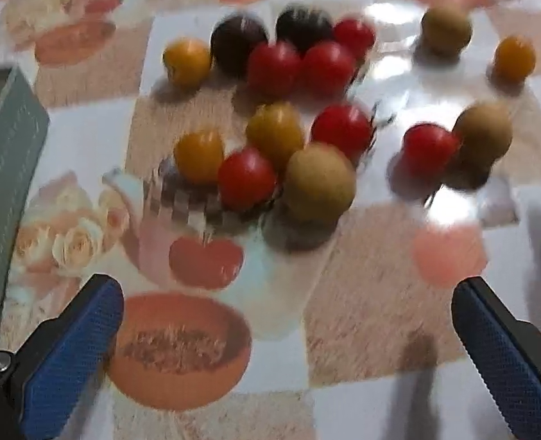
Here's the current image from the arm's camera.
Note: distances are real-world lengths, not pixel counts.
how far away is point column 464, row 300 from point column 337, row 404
The distance of point column 337, row 404 from point column 464, row 300 is about 5.1 cm.
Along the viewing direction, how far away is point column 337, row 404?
Seen from the camera, point column 337, row 404 lies at a depth of 11.6 cm.
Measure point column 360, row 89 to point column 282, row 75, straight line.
The vector from point column 360, row 89 to point column 282, row 75 has a length of 3.8 cm.
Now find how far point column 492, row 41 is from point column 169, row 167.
The Euclidean distance from point column 169, row 167 to point column 492, row 41 measures 18.5 cm.
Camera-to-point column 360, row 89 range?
Point column 360, row 89 has a depth from the camera of 16.7 cm.
